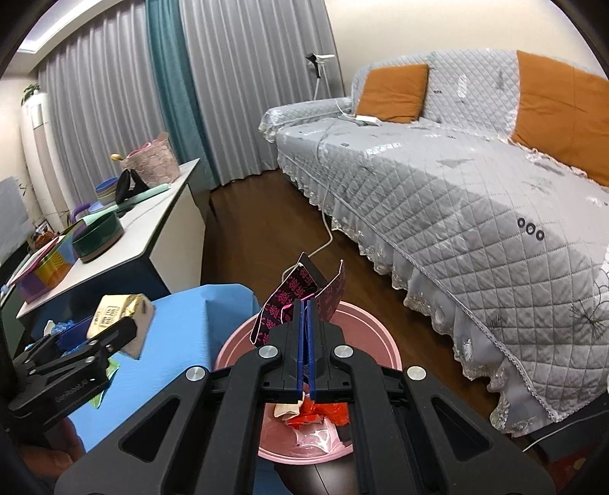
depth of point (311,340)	87 millimetres
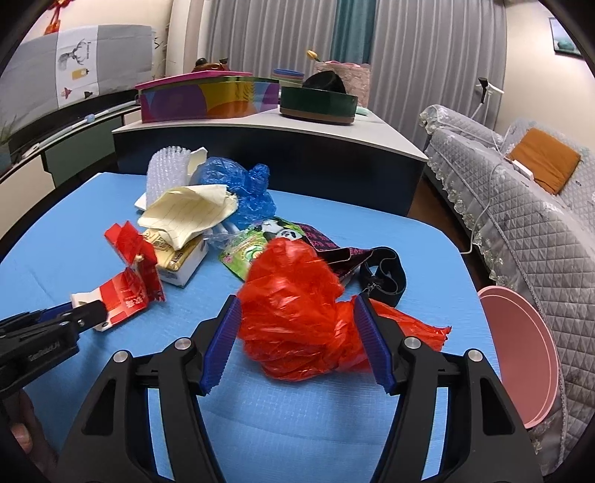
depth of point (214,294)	187 millimetres
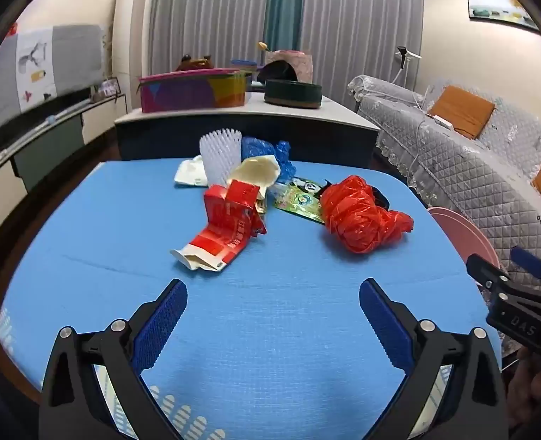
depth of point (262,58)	1680 millimetres
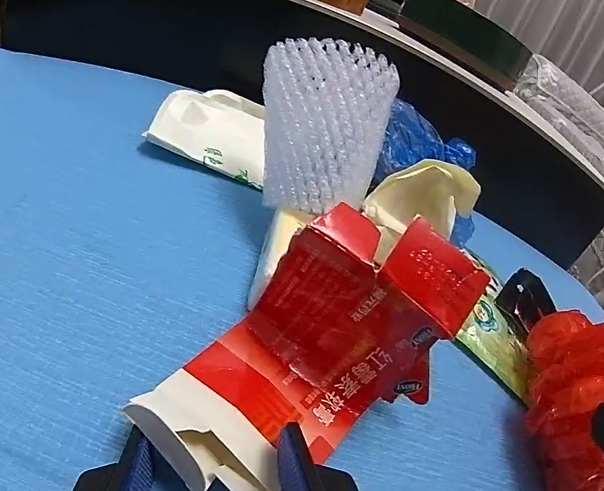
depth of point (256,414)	128 millimetres
